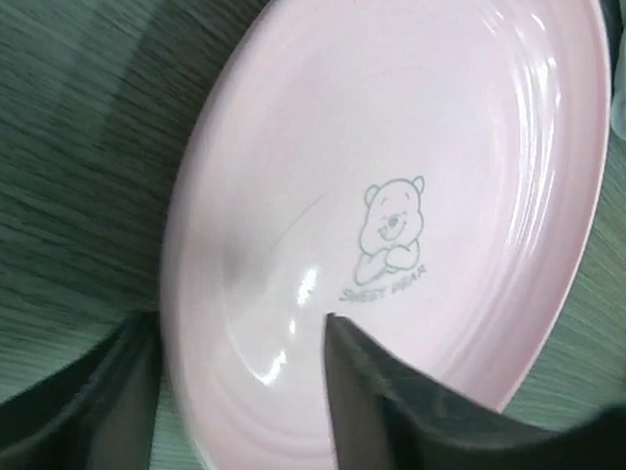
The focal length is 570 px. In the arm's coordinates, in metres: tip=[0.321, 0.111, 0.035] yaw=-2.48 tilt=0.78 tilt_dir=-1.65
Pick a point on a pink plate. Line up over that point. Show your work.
Pink plate: at (392, 168)
Where the gripper would land: (213, 305)
Offset right in the image: about 0.070 m
Offset up in the image: about 0.032 m
Image right, in the arm's axes = (cos(yaw), sin(yaw)) = (cos(-2.48), sin(-2.48)) = (-0.789, -0.614)
Image up, in the arm's axes = (-sin(yaw), cos(yaw)) = (0.614, -0.789)
Move = offset right * image right + offset up * image up = 0.070 * (-0.789, -0.614) + 0.032 * (0.614, -0.789) = (-0.036, -0.068) m
New position = tip + move = (0.321, 0.111) + (-0.036, -0.068) = (0.285, 0.043) m
Distance to move = sqrt((-0.036)^2 + (-0.068)^2) = 0.077 m
Lined up already (within 0.02 m)? 0.077 >= 0.02, so no
